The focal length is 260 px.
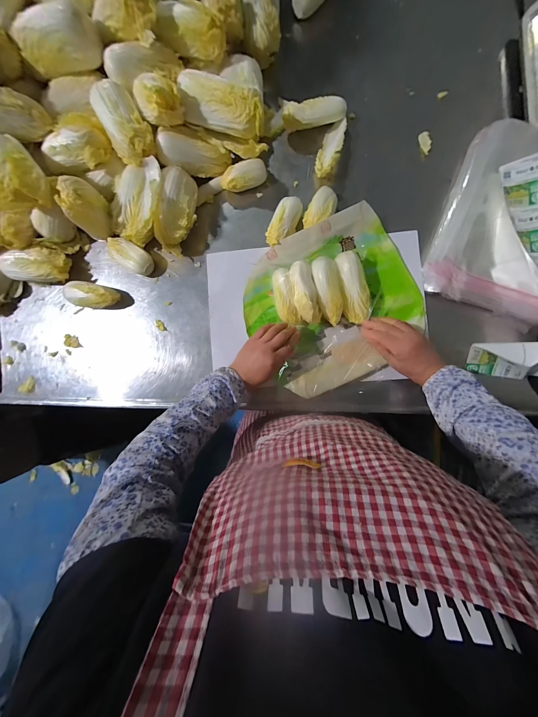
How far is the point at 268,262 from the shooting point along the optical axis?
515mm

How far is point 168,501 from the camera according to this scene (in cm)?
29.4

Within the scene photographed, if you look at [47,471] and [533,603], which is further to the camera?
[47,471]

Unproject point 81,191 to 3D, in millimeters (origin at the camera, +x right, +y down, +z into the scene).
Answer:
(-337, -301, 459)

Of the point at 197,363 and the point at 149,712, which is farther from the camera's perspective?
the point at 197,363

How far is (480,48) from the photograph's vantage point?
0.501 m

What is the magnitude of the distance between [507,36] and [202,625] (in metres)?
1.010

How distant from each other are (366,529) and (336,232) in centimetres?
48.6

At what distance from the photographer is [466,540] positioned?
16.5 centimetres

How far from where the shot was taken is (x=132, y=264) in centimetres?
53.3

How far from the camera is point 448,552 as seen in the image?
160 millimetres

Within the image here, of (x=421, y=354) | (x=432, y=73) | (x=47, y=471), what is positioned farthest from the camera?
(x=47, y=471)

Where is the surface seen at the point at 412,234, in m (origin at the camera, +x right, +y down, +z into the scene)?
(0.283, -0.244, 0.503)

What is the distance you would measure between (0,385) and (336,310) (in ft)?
2.575

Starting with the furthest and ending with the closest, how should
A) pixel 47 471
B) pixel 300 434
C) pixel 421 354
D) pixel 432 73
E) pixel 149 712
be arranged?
pixel 47 471
pixel 432 73
pixel 421 354
pixel 300 434
pixel 149 712

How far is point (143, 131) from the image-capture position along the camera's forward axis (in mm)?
456

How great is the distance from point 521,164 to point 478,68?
0.247 m

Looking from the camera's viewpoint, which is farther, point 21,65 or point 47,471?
point 47,471

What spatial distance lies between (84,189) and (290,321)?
0.445 m

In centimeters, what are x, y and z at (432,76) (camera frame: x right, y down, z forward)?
(32.8, -56.7, 51.3)

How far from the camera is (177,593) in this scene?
158 mm

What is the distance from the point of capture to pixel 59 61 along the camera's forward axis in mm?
458

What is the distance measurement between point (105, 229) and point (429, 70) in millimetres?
734
